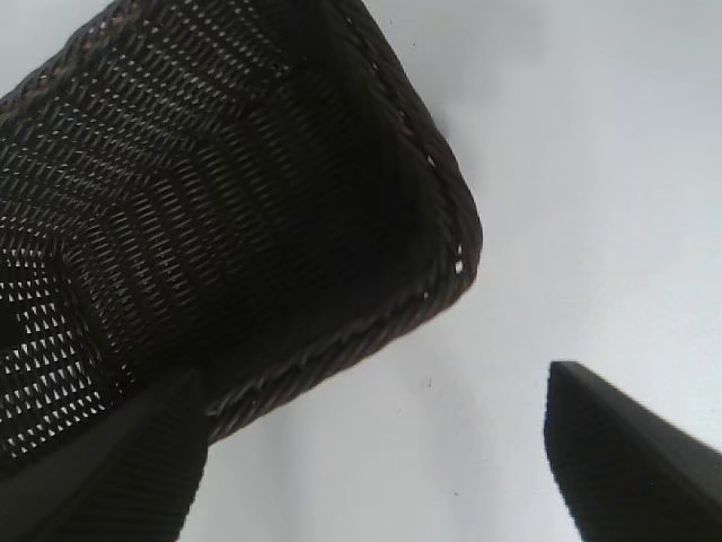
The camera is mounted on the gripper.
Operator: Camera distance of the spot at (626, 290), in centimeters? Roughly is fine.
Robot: 31
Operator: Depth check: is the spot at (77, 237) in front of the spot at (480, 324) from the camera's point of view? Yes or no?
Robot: No
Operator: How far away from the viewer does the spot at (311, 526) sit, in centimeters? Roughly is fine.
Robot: 34
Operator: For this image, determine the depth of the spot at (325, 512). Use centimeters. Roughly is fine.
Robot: 34
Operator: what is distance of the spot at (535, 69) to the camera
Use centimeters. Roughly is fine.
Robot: 32
